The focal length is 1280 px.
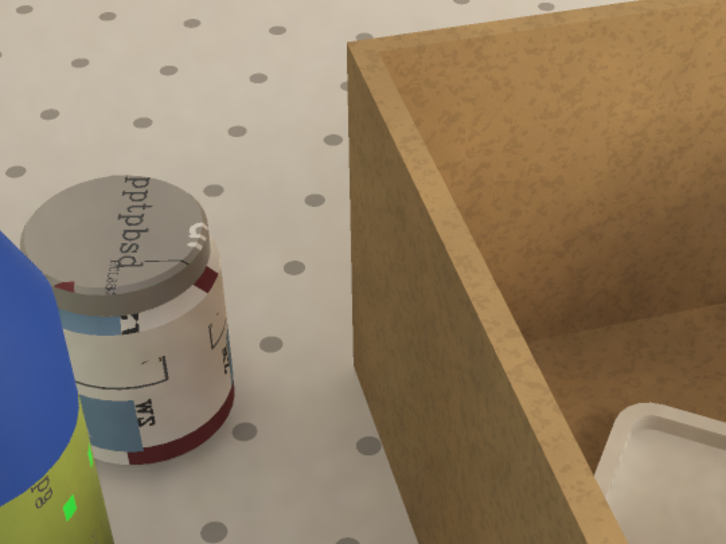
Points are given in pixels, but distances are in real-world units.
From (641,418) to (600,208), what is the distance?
0.301 feet

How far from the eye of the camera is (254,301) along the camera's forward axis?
0.62m

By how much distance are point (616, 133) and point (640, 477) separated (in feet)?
0.47

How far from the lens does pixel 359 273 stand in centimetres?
53.1

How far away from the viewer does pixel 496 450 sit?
1.212ft

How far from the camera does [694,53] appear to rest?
1.664ft

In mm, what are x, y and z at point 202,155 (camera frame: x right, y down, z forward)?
(-88, -64, 709)

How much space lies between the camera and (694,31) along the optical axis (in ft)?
1.64

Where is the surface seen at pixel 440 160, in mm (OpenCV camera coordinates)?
(31, -44, 509)

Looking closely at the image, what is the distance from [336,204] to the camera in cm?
67.5

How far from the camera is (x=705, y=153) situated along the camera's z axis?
0.54m

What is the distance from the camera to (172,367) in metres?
0.51
